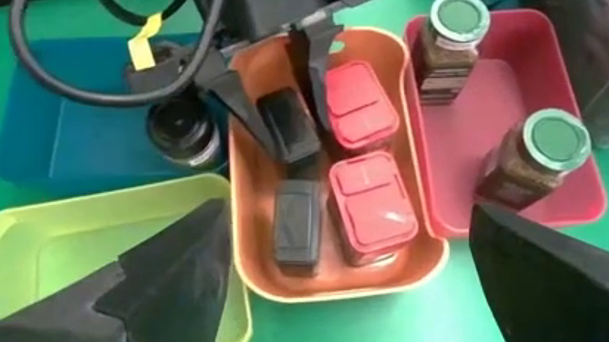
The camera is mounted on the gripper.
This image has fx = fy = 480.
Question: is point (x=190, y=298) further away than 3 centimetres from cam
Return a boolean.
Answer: True

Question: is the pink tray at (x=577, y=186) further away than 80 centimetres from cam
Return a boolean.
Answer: False

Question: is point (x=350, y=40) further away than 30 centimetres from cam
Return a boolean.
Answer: True

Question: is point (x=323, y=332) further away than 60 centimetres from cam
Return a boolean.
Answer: False

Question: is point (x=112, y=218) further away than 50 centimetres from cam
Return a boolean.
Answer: False

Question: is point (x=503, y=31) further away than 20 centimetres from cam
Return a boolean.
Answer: True

